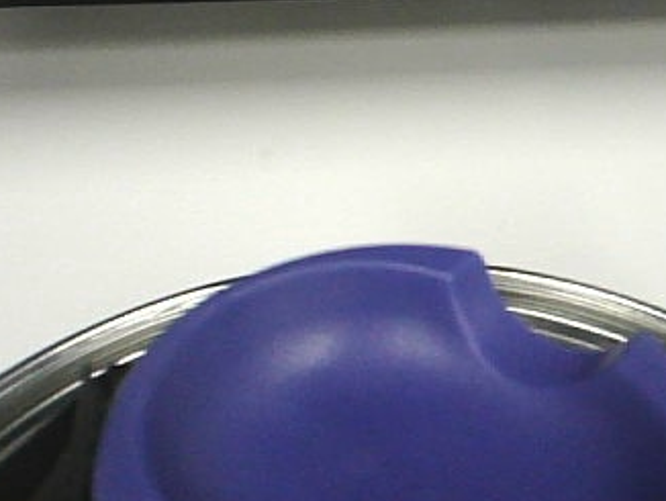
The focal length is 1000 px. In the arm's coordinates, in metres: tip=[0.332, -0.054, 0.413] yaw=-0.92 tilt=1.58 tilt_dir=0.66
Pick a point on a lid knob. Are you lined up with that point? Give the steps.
Lid knob: pixel (403, 489)
Where the gripper would land, going straight down: (400, 438)
Offset right in the picture ≈ 0.000 m
Offset up in the picture ≈ -0.013 m
Picture right, in the arm's axes = (cos(yaw), sin(yaw)) = (cos(-0.92), sin(-0.92)) = (0.606, -0.796)
Picture up, in the arm's axes = (-sin(yaw), cos(yaw)) = (0.796, 0.606)
Move = offset right × picture right + offset up × picture up = 0.000 × (0.606, -0.796) + (-0.013) × (0.796, 0.606) = (-0.010, -0.008) m
Goal = tip + move = (0.332, -0.054) + (-0.010, -0.008) = (0.322, -0.062) m
Distance to move = √((-0.010)² + (-0.008)²) = 0.013 m
Lined up (within 0.02 m)? 0.013 < 0.02, so yes
